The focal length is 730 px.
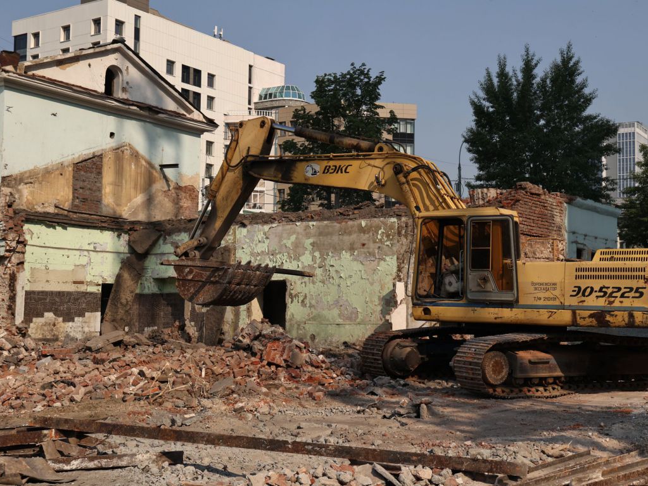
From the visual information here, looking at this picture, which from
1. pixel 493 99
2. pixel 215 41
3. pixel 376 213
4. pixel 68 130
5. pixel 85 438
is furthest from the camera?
pixel 215 41

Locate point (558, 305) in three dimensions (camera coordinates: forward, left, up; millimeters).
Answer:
(10892, -3504, -938)

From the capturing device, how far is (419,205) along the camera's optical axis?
1186 cm

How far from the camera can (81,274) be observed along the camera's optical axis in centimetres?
1908

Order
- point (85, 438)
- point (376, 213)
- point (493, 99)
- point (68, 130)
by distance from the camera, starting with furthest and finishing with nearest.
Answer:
point (493, 99) > point (68, 130) > point (376, 213) > point (85, 438)

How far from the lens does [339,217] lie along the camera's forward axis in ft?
55.3

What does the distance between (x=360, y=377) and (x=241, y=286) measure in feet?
9.87

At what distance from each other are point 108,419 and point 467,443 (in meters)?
4.97

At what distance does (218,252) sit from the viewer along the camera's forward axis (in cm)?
1850

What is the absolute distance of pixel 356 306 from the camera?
16.3m

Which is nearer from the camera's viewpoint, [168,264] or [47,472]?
[47,472]

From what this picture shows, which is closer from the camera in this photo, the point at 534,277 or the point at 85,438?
the point at 85,438

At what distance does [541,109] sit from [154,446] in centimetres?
2951

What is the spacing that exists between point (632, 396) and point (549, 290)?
2.10 meters

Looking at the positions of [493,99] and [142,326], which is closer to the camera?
[142,326]

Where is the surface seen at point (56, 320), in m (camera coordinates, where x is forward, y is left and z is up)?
(18.28, 6.71, -1.94)

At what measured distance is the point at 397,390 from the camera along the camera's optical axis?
11.5 m

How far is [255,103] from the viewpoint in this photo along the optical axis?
74497mm

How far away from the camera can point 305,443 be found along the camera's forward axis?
6.13 metres

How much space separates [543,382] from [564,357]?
513 millimetres

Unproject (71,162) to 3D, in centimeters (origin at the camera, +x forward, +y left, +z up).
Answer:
(1940, 673, 214)

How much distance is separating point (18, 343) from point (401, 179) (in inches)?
384

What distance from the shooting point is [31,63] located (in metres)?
18.4
